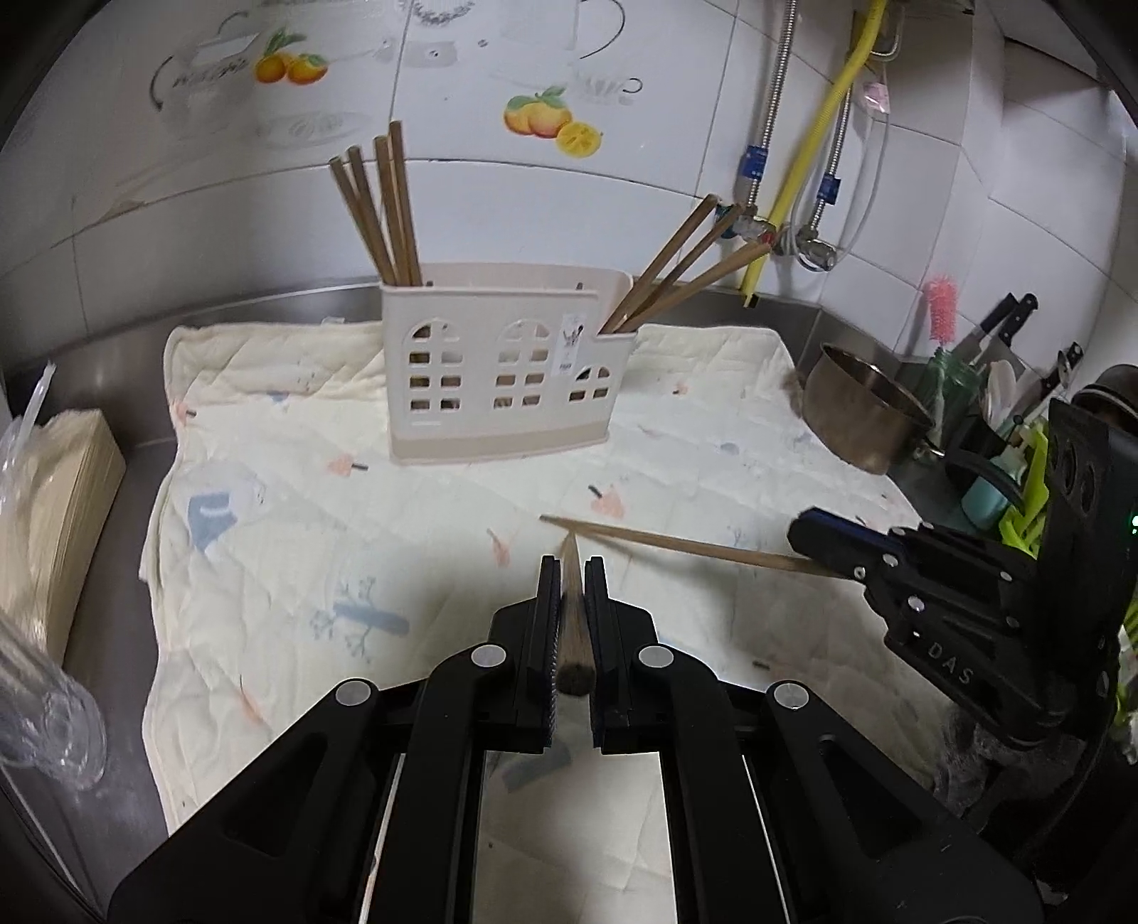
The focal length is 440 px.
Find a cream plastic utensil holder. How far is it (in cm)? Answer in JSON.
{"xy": [499, 367], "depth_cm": 30.0}
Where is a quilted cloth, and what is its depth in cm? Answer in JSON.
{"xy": [302, 563], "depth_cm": 23.5}
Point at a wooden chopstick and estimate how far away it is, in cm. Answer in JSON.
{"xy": [666, 254], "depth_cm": 25.5}
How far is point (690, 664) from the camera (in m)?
0.077
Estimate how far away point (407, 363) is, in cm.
27.7
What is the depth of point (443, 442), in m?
0.327
